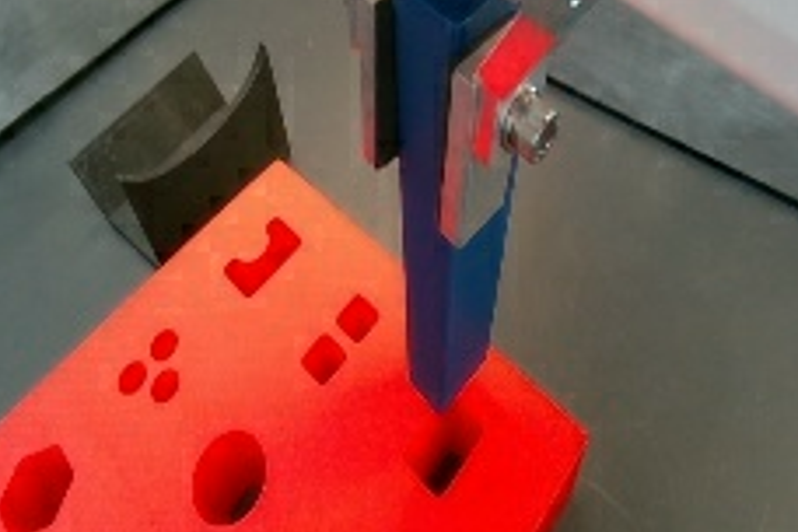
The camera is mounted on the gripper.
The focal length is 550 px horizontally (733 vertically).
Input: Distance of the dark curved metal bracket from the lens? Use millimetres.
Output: 440
